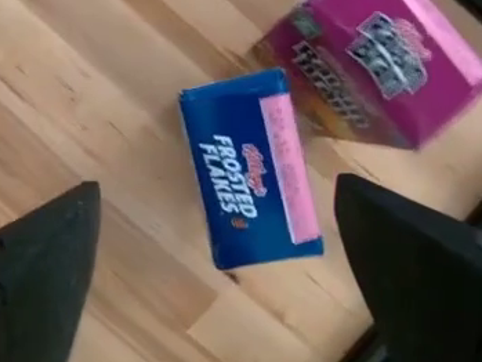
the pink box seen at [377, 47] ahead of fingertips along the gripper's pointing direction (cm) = 6.4
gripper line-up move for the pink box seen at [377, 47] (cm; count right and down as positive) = 6.1, -2.2
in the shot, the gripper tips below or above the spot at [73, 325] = above
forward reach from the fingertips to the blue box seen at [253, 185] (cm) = 4.6
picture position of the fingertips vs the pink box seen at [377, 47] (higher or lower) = lower
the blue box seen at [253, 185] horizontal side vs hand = right
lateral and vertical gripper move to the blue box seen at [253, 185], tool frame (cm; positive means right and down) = 1.6, 2.4
